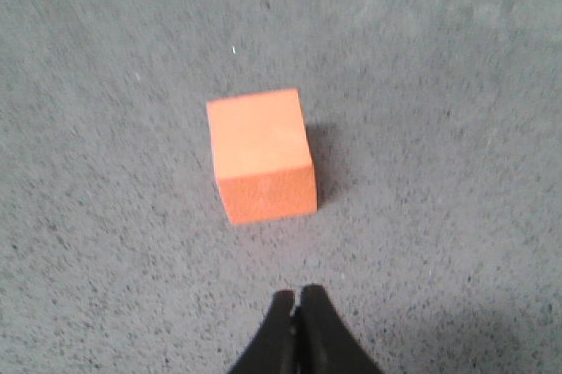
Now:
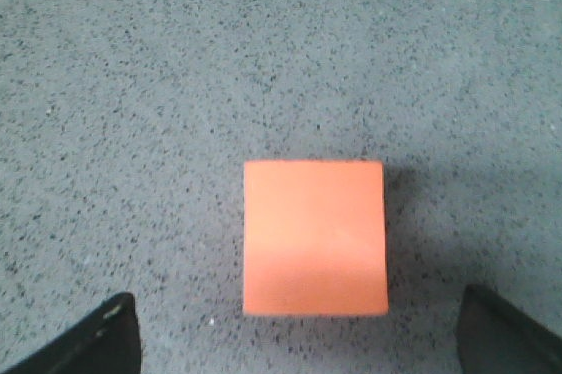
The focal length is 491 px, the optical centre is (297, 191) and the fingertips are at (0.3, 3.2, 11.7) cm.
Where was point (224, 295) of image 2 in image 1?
[210, 218]
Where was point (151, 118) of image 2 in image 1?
[145, 121]
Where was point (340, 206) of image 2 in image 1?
[272, 115]
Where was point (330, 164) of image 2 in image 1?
[263, 95]
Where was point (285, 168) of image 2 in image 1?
[234, 102]
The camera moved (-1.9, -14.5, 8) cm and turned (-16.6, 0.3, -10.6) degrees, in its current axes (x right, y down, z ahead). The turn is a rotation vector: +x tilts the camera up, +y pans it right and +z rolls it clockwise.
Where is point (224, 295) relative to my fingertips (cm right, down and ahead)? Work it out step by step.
Same point in image 1: (210, 218)
Lens distortion: small
With the camera's turn undone = (210, 218) rotated by (16.6, -0.3, 10.6) degrees = (214, 57)
Shift in y = 57 − 295 = -238 px
Pixels from centre = 57 − 191 = -134 px
Depth = (focal length × move down − pixels from centre × move ahead) / shift = (491 × (-14.5) − (-134) × 8) / (-238) = (-7119.5 − (-1072)) / (-238) = -6047.5 / (-238) = 25.4 cm
Right of the camera = (x − centre x) × depth / focal length = (224 − 297) × 25.4 / 491 = -3.8 cm
Down from the camera = (y − centre y) × depth / focal length = (295 − 191) × 25.4 / 491 = 5.4 cm
From the fingertips = (right, down, depth) − fingertips = (-3.8, 5.4, 25.4) − (0.3, 3.2, 11.7) = (-4.1, 2.2, 13.7) cm
Between the fingers? no
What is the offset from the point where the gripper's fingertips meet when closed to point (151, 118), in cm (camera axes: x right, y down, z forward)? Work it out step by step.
Same point in image 1: (145, 121)
Lens distortion: small
With the camera's turn undone = (145, 121) rotated by (16.6, -0.3, 10.6) degrees = (158, -66)
Shift in y = -66 − 118 = -184 px
Pixels from centre = -66 − 191 = -257 px
Depth = (focal length × move down − pixels from centre × move ahead) / shift = (491 × (-14.5) − (-257) × 8) / (-184) = (-7119.5 − (-2056)) / (-184) = -5063.5 / (-184) = 27.5 cm
Right of the camera = (x − centre x) × depth / focal length = (151 − 297) × 27.5 / 491 = -8.2 cm
Down from the camera = (y − centre y) × depth / focal length = (118 − 191) × 27.5 / 491 = -4.1 cm
From the fingertips = (right, down, depth) − fingertips = (-8.2, -4.1, 27.5) − (0.3, 3.2, 11.7) = (-8.5, -7.3, 15.8) cm
Between the fingers? no
